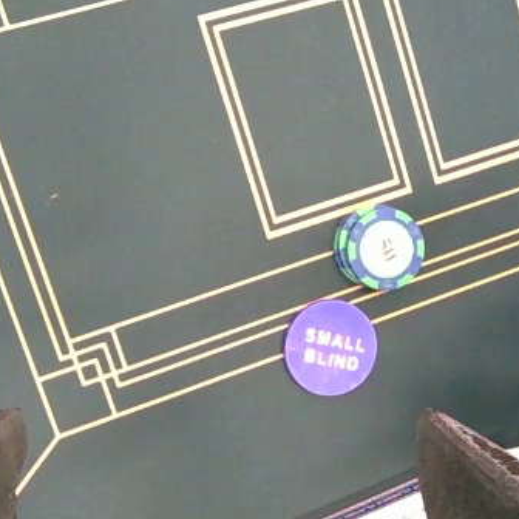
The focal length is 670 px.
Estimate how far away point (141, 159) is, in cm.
30.4
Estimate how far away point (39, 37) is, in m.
0.291
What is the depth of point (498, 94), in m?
0.340
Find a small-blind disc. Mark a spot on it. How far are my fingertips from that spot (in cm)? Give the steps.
Where the fingertips would meet: at (220, 424), depth ~ 14.8 cm
Small-blind disc: at (331, 346), depth ~ 32.7 cm
Forward = object depth - fingertip depth = 32.7 - 14.8 = 17.9 cm
Right of the fingertips ~ 4.5 cm
Down from the fingertips ~ -0.9 cm
Straight-line distance = sqrt(forward**2 + right**2 + down**2) = sqrt(17.9**2 + 4.5**2 + (-0.9)**2) = 18.5 cm
